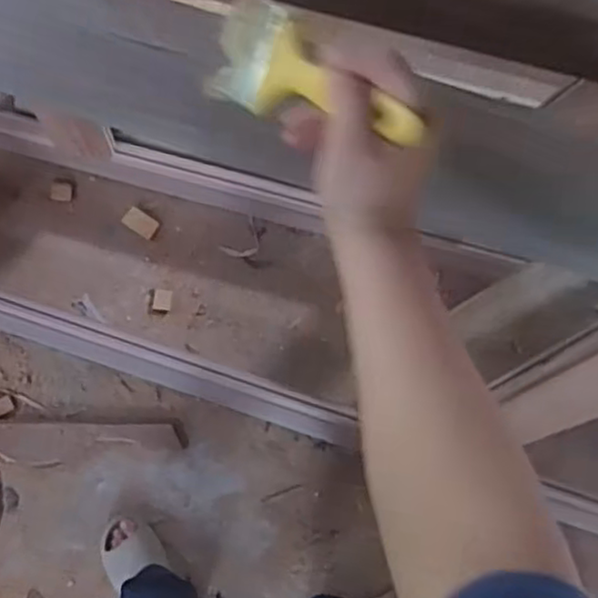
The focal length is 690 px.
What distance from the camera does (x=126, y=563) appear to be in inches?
49.37

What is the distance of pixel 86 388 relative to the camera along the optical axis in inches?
53.55

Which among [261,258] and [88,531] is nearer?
[88,531]

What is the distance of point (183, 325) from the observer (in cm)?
144.4

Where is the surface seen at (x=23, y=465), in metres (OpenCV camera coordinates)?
(-0.564, 0.341, 1.301)

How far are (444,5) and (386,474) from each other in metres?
0.458

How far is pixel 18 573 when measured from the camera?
4.135 ft

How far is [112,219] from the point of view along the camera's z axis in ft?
4.797

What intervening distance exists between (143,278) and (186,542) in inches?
22.04

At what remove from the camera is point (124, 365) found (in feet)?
4.592

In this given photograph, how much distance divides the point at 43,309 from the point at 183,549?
57.7cm

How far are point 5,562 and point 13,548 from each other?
0.096 feet

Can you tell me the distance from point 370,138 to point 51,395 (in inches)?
44.14

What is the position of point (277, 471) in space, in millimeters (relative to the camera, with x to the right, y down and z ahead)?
(-52, 355, 1388)

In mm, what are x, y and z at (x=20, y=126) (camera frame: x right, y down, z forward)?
(-586, -357, 1382)

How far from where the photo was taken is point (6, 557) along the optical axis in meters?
1.260

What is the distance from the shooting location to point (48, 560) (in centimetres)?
128.1

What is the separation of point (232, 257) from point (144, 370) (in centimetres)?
30.9

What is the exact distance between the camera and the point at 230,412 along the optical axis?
4.568ft
